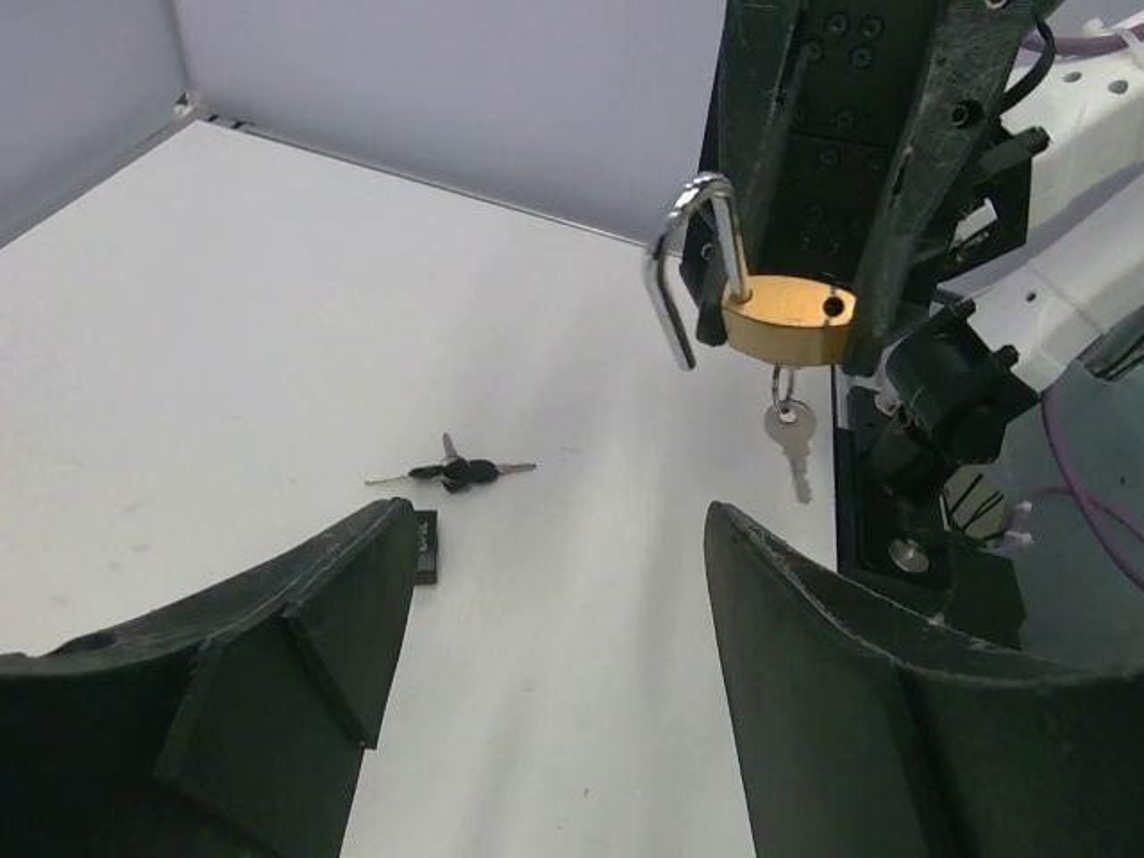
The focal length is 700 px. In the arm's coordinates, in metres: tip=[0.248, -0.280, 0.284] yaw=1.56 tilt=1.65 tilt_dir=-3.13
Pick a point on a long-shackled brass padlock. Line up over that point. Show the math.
Long-shackled brass padlock: at (783, 320)
Where the gripper would land: (472, 841)
Gap right in the picture ≈ 0.047 m
Gap up in the picture ≈ 0.040 m
Picture right, in the arm's axes = (cos(yaw), sin(yaw)) = (cos(1.56), sin(1.56)) = (0.011, 1.000)
Picture up, in the arm's axes = (-sin(yaw), cos(yaw)) = (-1.000, 0.011)
Move = gap right × picture right + gap up × picture up = 0.047 × (0.011, 1.000) + 0.040 × (-1.000, 0.011) = (-0.039, 0.047) m
New position = tip + move = (0.248, -0.280) + (-0.039, 0.047) = (0.209, -0.233) m
Distance to move = √((-0.039)² + 0.047²) = 0.061 m
Already lined up (within 0.02 m)? 0.061 ≥ 0.02, so no
